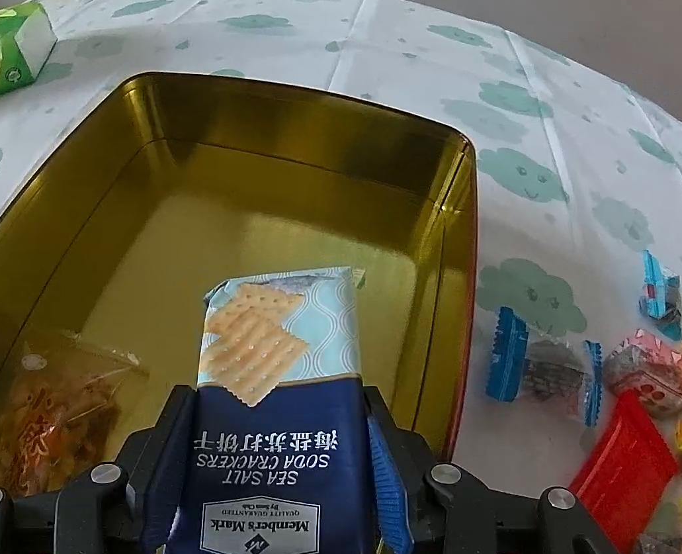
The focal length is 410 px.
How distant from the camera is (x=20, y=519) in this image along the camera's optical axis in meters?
0.052

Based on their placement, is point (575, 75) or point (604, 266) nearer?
point (604, 266)

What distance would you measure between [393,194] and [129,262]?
136 mm

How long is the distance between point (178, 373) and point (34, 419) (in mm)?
61

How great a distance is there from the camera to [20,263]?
13.4cm

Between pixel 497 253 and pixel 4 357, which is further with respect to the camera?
pixel 497 253

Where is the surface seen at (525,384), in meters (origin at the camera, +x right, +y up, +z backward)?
(0.078, -0.043, -0.152)

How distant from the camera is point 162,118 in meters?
0.196

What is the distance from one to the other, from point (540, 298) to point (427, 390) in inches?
3.48

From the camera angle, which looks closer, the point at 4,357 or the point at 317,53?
the point at 4,357

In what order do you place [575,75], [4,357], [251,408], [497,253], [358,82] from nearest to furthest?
[251,408]
[4,357]
[497,253]
[358,82]
[575,75]

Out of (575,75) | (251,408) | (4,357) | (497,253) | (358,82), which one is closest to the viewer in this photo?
(251,408)

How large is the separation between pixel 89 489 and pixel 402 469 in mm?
65

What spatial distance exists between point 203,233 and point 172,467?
0.126 m

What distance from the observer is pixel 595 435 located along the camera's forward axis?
15.6 centimetres

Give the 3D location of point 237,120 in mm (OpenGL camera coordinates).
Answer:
(-51, 81, -194)

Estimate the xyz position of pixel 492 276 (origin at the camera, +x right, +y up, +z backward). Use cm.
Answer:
(7.6, 0.1, -19.4)

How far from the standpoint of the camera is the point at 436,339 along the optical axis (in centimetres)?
15.7

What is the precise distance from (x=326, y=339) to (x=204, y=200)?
0.373 feet

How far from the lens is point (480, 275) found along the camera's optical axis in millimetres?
193

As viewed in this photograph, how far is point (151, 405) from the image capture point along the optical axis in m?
0.140

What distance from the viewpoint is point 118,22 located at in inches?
12.52

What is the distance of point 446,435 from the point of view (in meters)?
0.102
